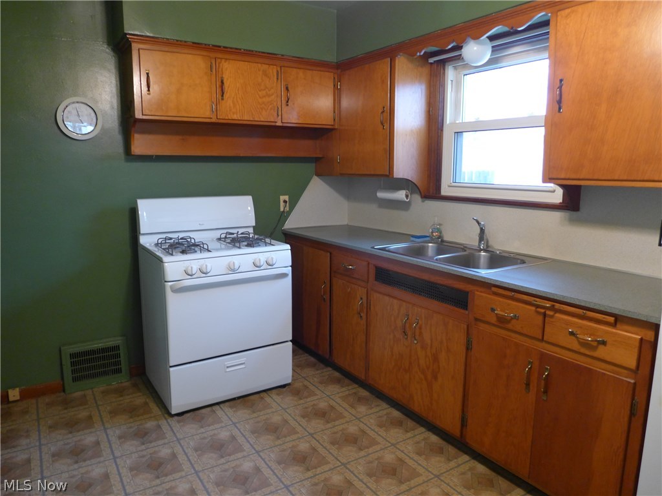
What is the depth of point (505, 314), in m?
1.883
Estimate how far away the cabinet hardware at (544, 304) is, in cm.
175.8
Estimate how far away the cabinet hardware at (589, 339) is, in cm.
163.3
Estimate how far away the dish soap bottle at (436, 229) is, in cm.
300.1
